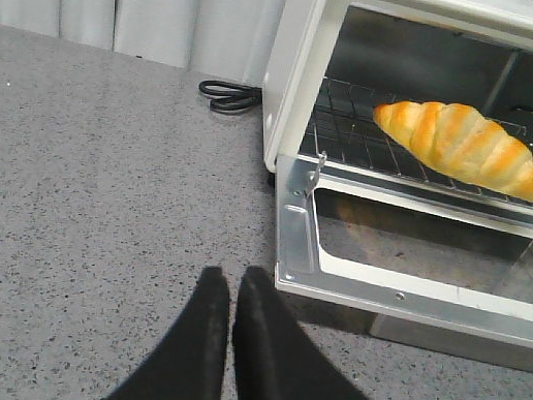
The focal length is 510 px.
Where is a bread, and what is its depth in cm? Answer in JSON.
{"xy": [468, 147], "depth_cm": 40.4}
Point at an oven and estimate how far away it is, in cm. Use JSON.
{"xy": [303, 66], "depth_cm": 41.2}
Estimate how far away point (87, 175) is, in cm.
43.1
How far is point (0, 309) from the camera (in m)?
0.30
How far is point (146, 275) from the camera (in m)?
0.35
